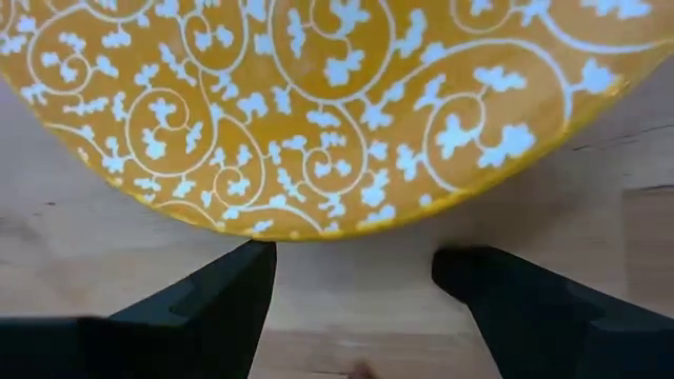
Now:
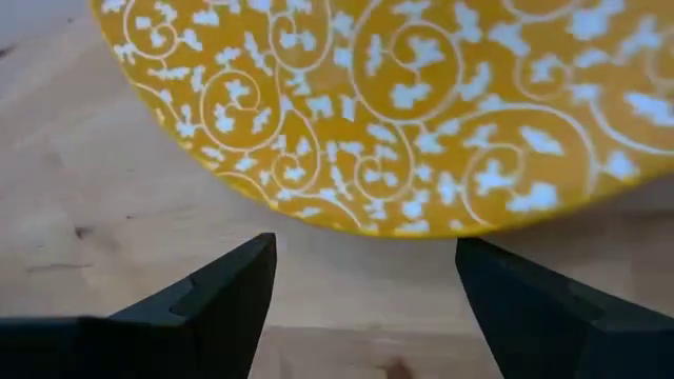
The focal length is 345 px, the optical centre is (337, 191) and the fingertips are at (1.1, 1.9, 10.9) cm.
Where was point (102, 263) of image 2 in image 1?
[20, 258]
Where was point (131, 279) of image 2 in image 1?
[55, 276]
